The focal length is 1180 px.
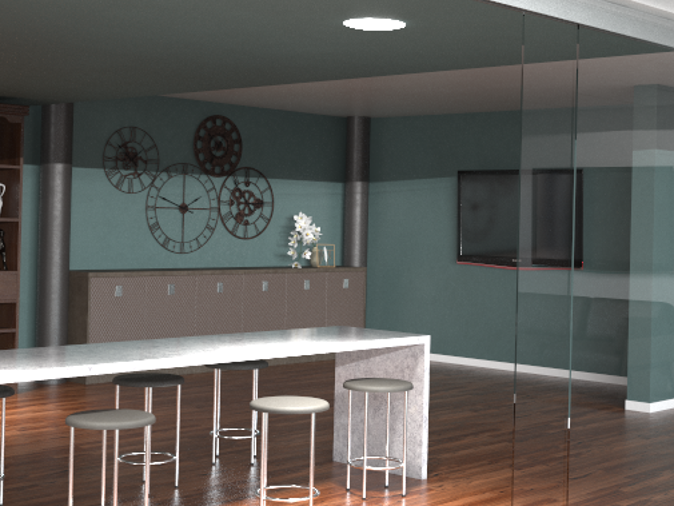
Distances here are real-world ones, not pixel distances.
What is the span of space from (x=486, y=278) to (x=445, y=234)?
1.99ft

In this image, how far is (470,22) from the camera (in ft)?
14.9

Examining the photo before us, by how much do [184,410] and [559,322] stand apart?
4512mm

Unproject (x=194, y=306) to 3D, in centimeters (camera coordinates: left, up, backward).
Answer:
(113, -42, -951)

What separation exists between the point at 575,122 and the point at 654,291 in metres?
0.74

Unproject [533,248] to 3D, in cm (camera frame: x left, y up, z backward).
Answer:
(-59, 1, -350)

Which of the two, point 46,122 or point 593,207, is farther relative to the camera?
point 46,122

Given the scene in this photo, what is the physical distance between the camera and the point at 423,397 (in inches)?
227

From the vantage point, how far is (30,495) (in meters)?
5.36

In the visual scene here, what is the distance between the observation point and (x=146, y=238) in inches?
380

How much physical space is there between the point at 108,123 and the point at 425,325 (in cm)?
337

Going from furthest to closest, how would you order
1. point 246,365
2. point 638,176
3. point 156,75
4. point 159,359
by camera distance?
point 156,75, point 246,365, point 159,359, point 638,176

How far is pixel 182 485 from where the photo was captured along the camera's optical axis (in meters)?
5.60

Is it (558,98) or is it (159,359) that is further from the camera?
(159,359)

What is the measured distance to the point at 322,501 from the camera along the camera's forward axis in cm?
532

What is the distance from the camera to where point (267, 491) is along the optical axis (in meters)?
5.49

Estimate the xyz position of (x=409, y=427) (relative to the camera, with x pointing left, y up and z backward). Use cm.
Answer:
(-36, -86, -583)

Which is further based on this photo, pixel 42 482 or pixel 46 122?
pixel 46 122

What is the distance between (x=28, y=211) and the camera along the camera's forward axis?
8904 mm

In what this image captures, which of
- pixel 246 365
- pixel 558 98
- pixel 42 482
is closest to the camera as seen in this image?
pixel 558 98

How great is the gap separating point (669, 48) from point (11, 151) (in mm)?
5510

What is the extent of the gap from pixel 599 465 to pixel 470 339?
6.60m

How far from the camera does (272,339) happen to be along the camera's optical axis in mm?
5431
